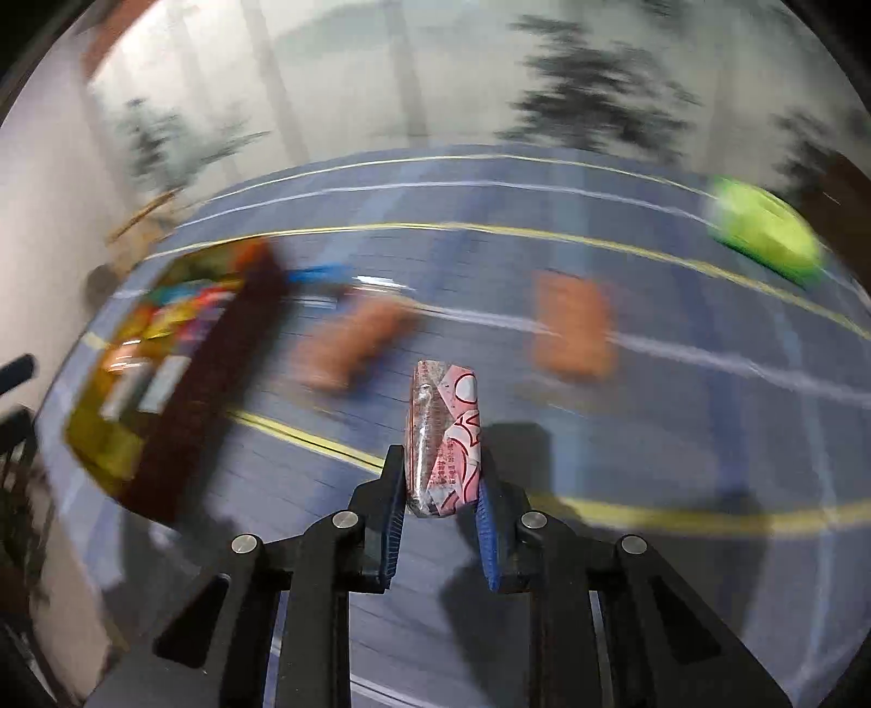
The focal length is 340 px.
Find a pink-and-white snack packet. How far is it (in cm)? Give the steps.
Position in the image: (442, 431)
Endpoints: (406, 438), (479, 438)
Apparent span = 479 - 406 = 73 px
Real span ≈ 2.3 cm
Distance from the camera = focal length * real span / apparent span = 340 * 2.3 / 73 = 10.7 cm
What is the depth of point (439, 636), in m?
0.110
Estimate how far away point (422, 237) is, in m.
0.286
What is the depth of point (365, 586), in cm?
6.4
